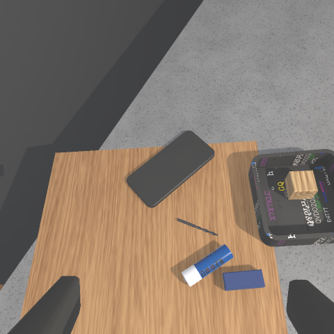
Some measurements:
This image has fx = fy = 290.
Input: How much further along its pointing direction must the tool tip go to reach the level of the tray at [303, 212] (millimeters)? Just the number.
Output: 285
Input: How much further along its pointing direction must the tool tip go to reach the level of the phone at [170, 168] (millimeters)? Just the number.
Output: 351
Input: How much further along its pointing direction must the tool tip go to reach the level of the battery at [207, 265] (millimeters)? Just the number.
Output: 240
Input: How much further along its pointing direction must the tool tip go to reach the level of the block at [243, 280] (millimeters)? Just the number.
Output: 228
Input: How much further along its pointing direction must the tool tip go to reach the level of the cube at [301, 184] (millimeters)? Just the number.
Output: 280
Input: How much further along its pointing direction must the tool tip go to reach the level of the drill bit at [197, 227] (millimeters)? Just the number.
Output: 290
